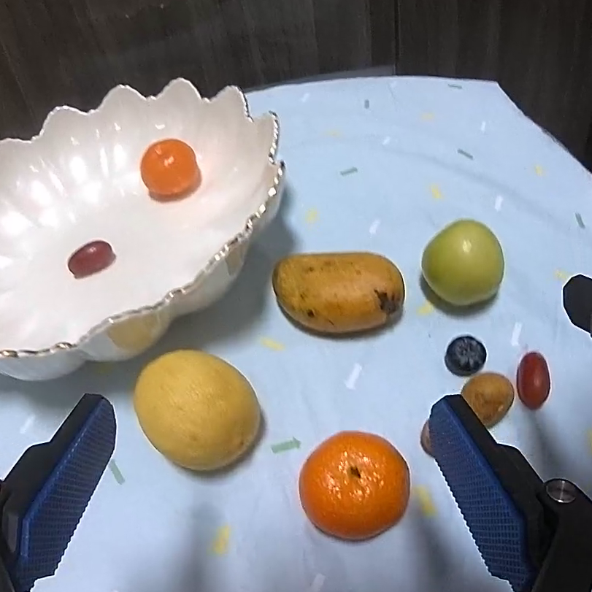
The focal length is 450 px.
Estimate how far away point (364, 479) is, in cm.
15.9
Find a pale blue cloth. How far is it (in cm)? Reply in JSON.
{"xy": [180, 574], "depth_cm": 16.9}
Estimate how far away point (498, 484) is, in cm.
7.3
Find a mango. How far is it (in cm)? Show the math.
Location: (334, 293)
Edges: (274, 293), (404, 293)
Span in the image = 404 - 274 = 130 px
Actual span ≈ 7.1 cm
Distance from the camera = focal length · actual span / span in the image = 450 · 7.1 / 130 = 24.6 cm
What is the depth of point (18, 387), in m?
0.247
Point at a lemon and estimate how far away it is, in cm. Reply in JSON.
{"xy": [196, 409], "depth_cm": 17.8}
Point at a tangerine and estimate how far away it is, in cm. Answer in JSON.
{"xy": [355, 482], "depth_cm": 15.9}
